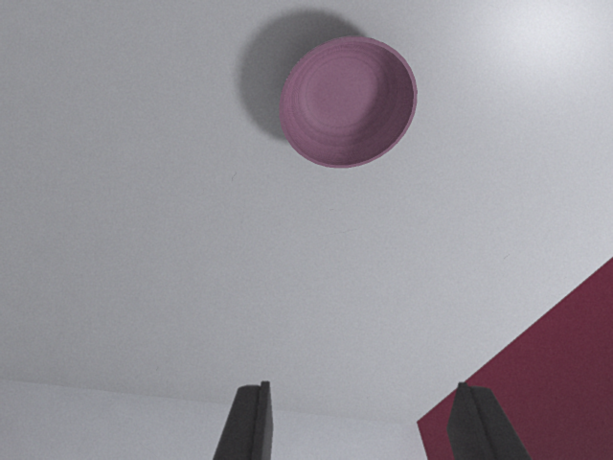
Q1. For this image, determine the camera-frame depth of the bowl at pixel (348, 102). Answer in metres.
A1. The camera is 0.373 m from the bowl at pixel (348, 102).

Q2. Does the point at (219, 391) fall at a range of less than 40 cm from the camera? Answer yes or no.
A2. no

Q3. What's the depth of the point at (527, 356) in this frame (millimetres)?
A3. About 2117 mm.

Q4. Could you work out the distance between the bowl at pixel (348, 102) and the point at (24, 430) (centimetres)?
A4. 56.7 cm

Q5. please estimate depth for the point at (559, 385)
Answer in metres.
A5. 2.361 m, roughly.

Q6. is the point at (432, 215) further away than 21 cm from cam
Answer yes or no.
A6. yes

